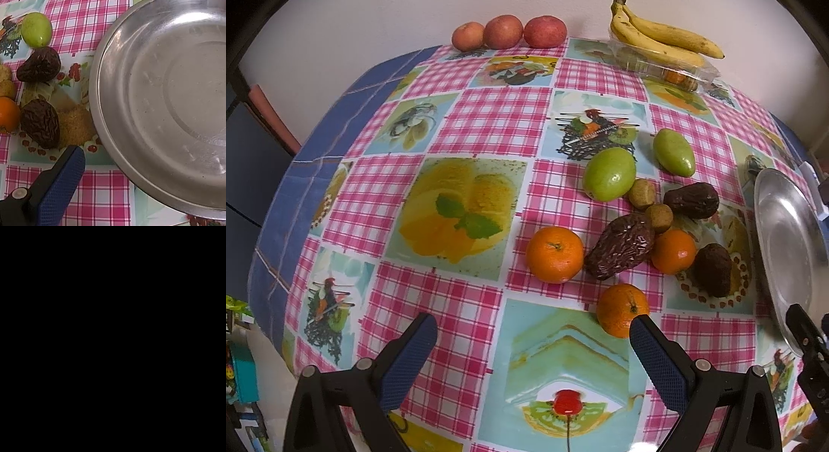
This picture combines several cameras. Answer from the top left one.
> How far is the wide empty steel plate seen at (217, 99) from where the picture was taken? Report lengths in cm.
Roughly 18.5 cm.
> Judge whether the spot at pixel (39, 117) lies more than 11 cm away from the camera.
Yes
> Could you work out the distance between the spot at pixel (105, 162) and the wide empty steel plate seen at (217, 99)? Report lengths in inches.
My estimate is 4.5 in.
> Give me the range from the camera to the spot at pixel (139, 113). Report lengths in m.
Estimated at 0.193 m.
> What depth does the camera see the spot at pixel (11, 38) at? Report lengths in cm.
Around 27.7 cm.
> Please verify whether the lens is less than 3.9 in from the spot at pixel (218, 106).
No
